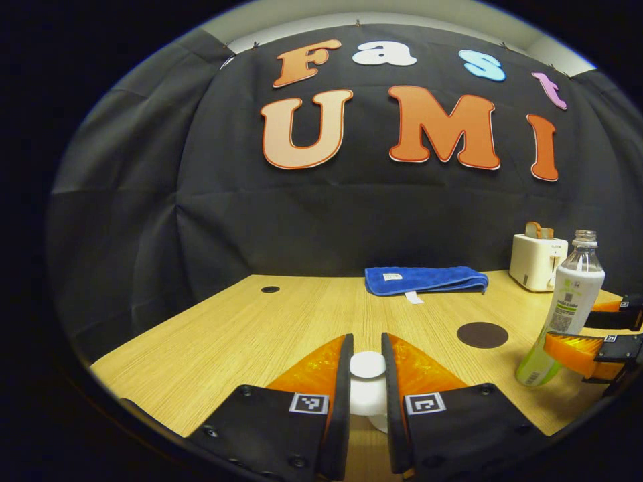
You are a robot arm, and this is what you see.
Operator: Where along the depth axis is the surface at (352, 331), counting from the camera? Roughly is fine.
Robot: 352 mm
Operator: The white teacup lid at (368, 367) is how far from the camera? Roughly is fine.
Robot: 100 mm
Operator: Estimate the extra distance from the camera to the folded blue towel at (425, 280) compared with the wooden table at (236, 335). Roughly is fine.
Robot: 171 mm
